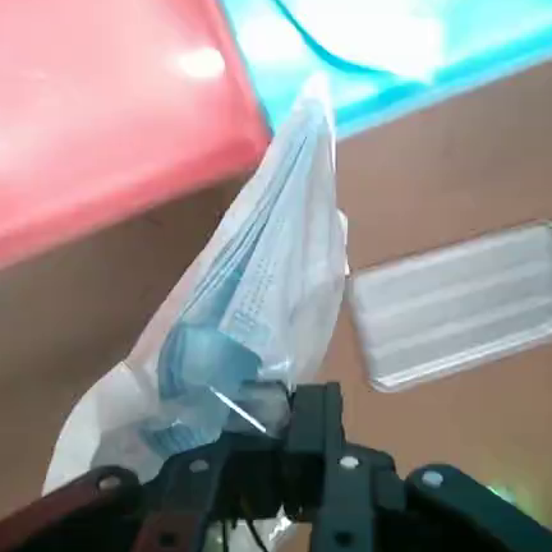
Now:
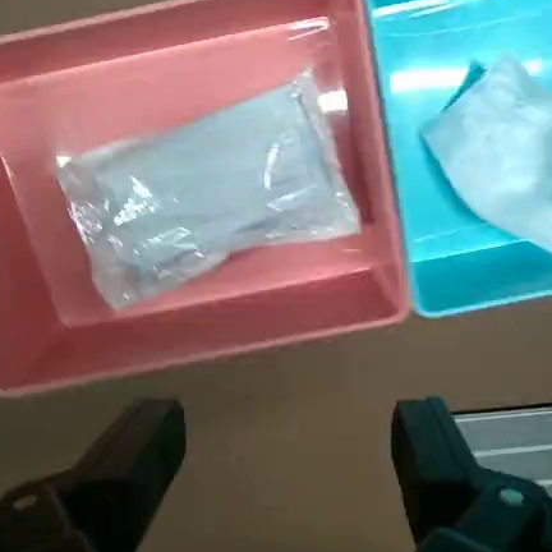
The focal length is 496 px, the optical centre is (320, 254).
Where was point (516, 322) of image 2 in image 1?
[403, 168]
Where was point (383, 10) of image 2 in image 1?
out of view
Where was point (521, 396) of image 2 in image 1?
[423, 242]
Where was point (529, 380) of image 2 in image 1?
[427, 224]
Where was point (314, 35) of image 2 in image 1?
out of view
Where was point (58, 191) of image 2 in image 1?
out of view
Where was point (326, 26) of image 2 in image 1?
out of view
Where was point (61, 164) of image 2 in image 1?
out of view
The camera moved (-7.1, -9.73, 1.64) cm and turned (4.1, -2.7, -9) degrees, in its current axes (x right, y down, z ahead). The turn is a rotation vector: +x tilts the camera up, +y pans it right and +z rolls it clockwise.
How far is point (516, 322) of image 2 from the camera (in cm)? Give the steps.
In image 1: (403, 168)
Lens distortion: small
Without the rotation = (403, 168) rotated by (-4.1, 2.7, 9) degrees = (436, 219)
Shift in y = 219 - 322 = -103 px
Pixels from centre = 219 - 254 = -35 px
Depth = (focal length * move down - pixels from centre * move ahead) / shift = (496 * (-9.73) - (-35) * 1.64) / (-103) = (-4826.08 - (-57.4)) / (-103) = -4768.68 / (-103) = 46.3 cm
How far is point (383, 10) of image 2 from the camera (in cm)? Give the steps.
In image 1: out of view, so can't triangulate
Depth by eye ~ 38.7 cm
